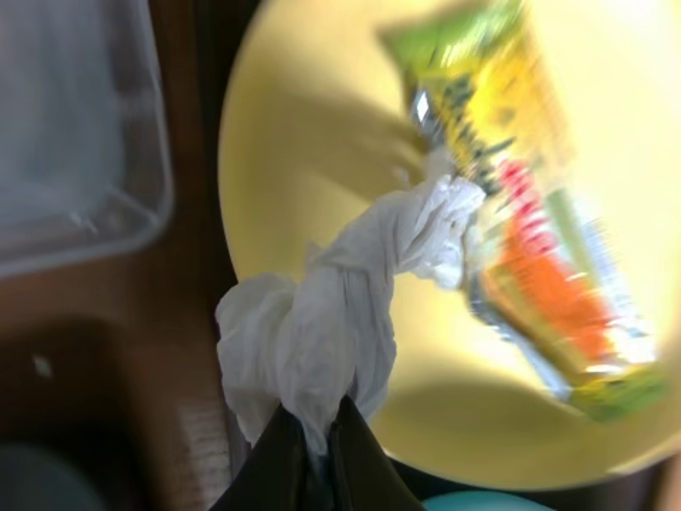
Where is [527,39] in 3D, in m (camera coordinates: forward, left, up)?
(0.152, -0.060, 0.070)

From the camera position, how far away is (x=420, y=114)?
15.1cm

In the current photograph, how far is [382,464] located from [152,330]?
9.8 cm

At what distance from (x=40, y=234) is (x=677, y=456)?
0.729 feet

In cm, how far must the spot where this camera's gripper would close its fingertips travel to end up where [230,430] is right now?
6.0

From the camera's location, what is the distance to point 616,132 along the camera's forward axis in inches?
6.44

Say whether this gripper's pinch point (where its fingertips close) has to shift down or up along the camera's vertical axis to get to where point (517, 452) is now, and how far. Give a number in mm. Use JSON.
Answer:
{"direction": "down", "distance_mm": 26}

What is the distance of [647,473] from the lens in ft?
0.543

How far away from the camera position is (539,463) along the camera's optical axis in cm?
14.0

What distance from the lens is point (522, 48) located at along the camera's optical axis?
0.150 metres

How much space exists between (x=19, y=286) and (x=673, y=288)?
216 millimetres

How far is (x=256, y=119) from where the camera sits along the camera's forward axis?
0.131 m

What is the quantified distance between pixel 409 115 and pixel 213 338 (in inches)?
3.76

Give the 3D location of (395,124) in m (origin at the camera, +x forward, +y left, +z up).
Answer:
(0.151, -0.017, 0.042)

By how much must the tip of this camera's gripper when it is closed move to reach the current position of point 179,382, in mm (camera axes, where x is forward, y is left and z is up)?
(47, 44, -6)

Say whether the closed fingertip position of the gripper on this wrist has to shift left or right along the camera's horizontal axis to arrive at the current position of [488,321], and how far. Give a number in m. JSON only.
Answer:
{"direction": "right", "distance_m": 0.055}

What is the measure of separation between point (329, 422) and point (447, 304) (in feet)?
0.265

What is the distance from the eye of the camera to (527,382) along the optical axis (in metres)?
0.155

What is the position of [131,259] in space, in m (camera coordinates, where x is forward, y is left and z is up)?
(0.140, 0.066, -0.001)

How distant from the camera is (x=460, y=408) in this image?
0.484 feet

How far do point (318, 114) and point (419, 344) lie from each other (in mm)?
79

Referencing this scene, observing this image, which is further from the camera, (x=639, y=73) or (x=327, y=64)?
(x=639, y=73)

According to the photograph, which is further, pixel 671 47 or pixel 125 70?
pixel 671 47

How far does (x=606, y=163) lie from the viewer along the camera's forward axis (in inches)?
6.42

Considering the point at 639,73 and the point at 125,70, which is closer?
the point at 125,70
